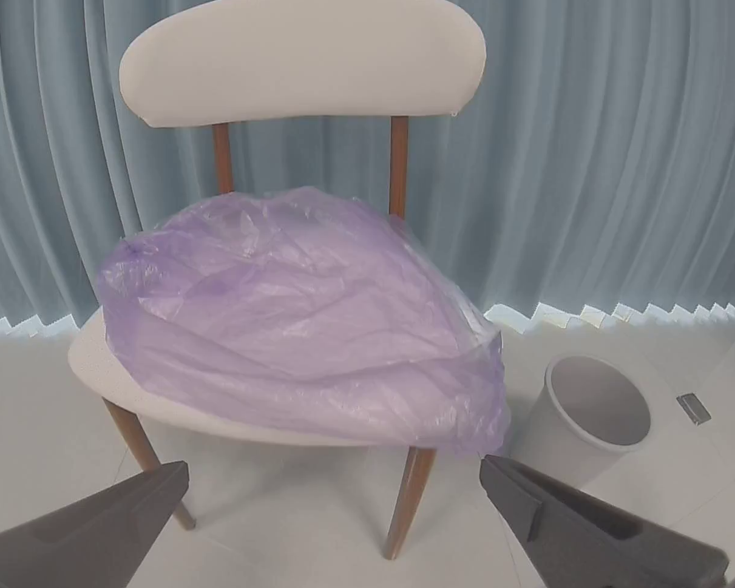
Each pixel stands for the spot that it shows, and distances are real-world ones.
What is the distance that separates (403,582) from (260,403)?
48.0 cm

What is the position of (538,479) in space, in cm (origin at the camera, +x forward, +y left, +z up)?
(7.0, -4.6, -4.7)

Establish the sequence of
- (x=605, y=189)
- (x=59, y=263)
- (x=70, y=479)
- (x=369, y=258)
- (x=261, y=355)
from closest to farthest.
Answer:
(x=261, y=355)
(x=369, y=258)
(x=70, y=479)
(x=59, y=263)
(x=605, y=189)

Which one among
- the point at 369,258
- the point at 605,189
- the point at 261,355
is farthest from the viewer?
the point at 605,189

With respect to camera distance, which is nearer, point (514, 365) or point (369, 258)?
point (369, 258)

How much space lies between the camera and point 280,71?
35.8cm

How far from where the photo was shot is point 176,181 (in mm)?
646

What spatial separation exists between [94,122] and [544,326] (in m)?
1.509

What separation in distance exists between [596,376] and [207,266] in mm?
726

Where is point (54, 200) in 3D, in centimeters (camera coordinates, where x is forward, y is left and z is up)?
(60.9, 86.6, 28.1)

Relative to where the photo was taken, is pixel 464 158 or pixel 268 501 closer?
pixel 268 501

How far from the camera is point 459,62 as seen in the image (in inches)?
13.16

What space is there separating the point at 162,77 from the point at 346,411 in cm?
46.6

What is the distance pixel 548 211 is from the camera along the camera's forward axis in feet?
2.847

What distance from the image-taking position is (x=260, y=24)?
305 mm

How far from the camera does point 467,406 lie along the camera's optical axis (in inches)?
8.69

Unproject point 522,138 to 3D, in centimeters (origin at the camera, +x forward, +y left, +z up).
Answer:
(69.2, -38.1, 37.7)

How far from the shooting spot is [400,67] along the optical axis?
35.9 centimetres

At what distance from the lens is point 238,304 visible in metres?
0.270

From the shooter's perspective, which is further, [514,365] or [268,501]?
[514,365]

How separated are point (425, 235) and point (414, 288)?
0.544m

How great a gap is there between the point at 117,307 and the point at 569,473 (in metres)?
0.710

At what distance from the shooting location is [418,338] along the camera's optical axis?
0.262m
